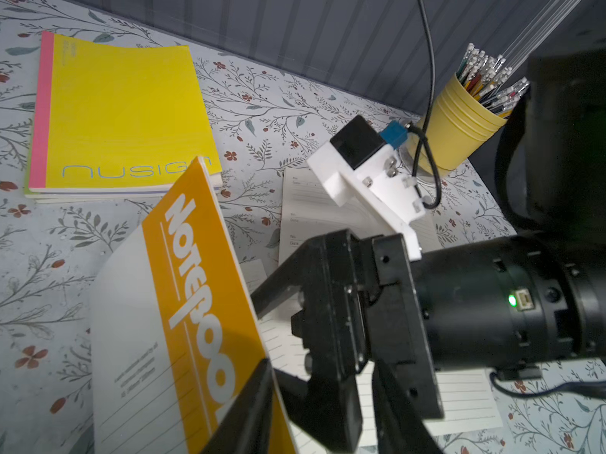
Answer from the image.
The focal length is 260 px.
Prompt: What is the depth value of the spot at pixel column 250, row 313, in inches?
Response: Close to 3.8 inches.

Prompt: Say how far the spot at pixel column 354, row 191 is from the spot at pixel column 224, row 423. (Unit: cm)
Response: Around 11.7 centimetres.

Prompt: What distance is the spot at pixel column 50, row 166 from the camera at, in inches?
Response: 9.2 inches or so.

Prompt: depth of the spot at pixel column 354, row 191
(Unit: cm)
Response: Estimated at 15.0 centimetres.

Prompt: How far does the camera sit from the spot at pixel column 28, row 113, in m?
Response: The depth is 0.276 metres.

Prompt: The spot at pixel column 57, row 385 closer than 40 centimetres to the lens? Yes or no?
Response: Yes

